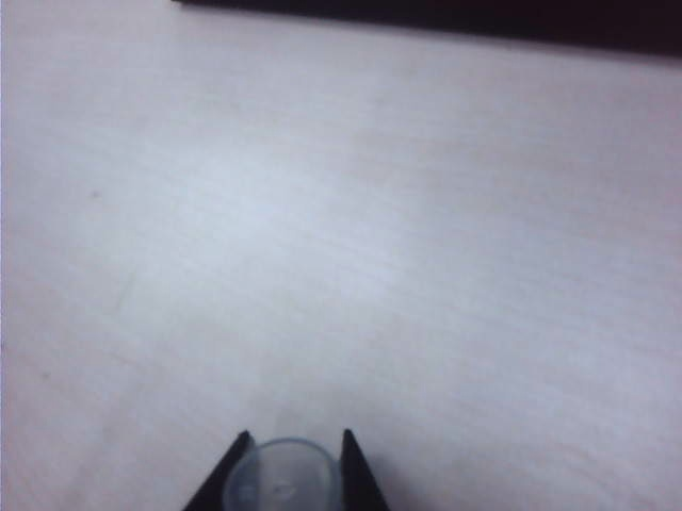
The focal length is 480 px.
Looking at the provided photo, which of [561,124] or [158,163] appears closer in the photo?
[561,124]

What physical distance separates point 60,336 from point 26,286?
2.4 centimetres

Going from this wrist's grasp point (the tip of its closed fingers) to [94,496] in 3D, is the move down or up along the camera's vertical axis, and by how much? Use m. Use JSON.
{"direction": "down", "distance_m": 0.020}

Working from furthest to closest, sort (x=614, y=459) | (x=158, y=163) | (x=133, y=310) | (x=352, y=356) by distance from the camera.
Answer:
(x=158, y=163), (x=133, y=310), (x=352, y=356), (x=614, y=459)

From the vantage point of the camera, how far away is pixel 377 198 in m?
0.13

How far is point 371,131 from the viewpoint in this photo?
0.14m

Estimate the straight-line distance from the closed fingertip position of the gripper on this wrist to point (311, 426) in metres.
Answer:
0.01

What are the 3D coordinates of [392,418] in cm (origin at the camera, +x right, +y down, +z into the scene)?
(1.0, 3.5, 10.4)

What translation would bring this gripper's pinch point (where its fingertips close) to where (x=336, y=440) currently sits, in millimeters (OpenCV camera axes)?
(7, 3, 10)

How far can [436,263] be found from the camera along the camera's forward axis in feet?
0.38

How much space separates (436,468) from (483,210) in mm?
60

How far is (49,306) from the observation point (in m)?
0.14

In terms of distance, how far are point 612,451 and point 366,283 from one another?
6.1 centimetres

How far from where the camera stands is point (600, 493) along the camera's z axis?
0.293ft

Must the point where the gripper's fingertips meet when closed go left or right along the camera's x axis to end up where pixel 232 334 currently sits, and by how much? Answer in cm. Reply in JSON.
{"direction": "left", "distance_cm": 2.0}

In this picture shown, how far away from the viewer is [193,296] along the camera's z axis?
130 mm

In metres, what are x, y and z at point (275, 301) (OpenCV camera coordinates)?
(-0.018, 0.012, 0.123)

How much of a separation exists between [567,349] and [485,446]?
0.086 feet

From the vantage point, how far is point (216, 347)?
122mm

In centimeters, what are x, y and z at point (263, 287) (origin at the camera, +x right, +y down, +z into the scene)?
(-2.2, 0.9, 12.6)

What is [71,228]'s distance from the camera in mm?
152

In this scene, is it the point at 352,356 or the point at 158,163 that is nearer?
the point at 352,356

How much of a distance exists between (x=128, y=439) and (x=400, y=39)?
135 mm

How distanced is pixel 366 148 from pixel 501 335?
0.207ft

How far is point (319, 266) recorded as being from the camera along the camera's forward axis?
12.4 centimetres

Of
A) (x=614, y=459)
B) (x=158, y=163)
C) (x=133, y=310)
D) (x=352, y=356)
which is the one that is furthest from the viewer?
(x=158, y=163)
